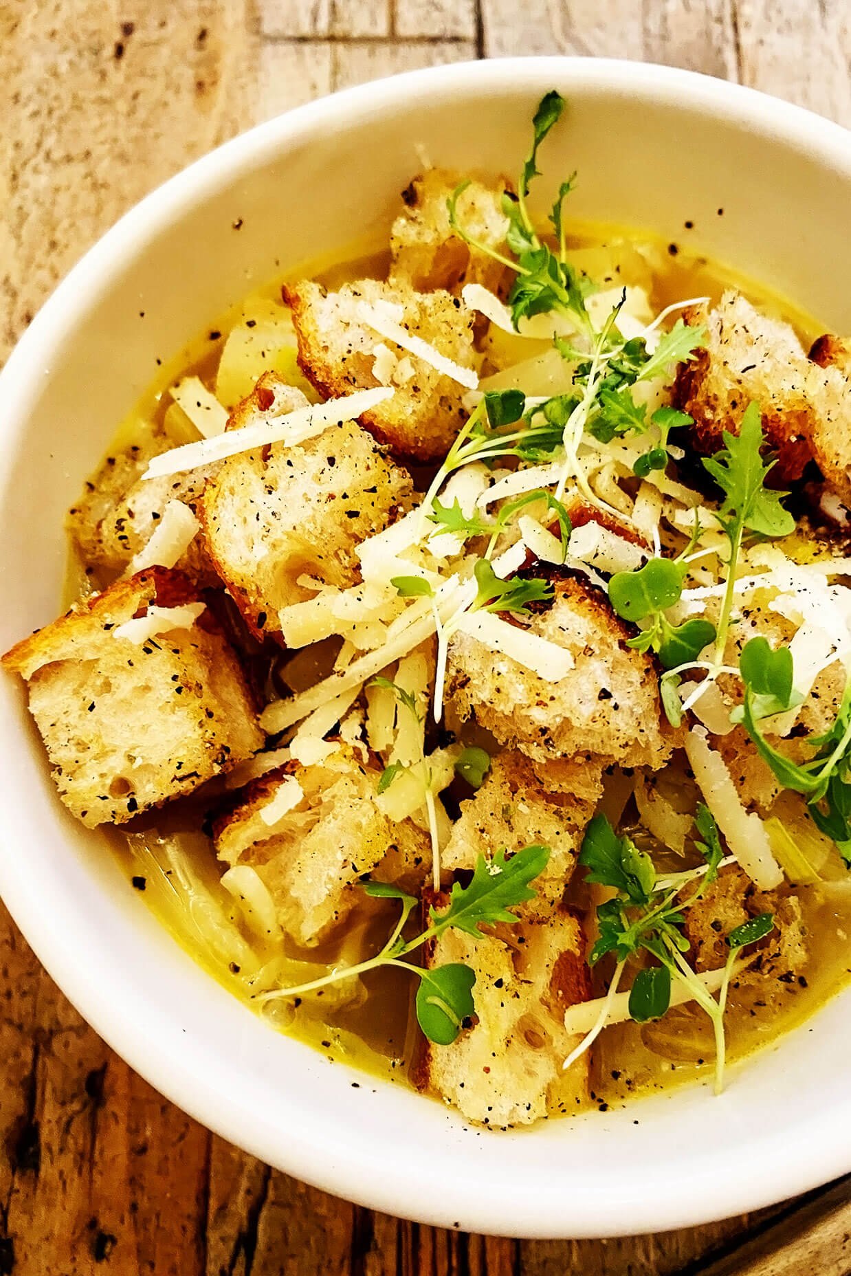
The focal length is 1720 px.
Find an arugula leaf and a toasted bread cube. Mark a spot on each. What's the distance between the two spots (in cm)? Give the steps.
Arugula leaf: pixel (748, 481), depth ~ 25.9 cm
Toasted bread cube: pixel (295, 508), depth ~ 26.2 cm
Offset across the image ~ 6.9 cm
Depth offset = 26.2 - 25.9 = 0.3 cm
Total distance = sqrt(offset across the image**2 + depth offset**2) = sqrt(6.9**2 + 0.3**2) = 6.9 cm
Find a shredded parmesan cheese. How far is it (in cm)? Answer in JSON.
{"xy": [267, 433], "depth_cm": 26.4}
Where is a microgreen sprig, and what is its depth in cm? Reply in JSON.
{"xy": [462, 916], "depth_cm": 25.2}
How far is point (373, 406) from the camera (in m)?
0.272
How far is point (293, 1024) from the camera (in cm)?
27.1
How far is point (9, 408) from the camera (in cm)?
26.8
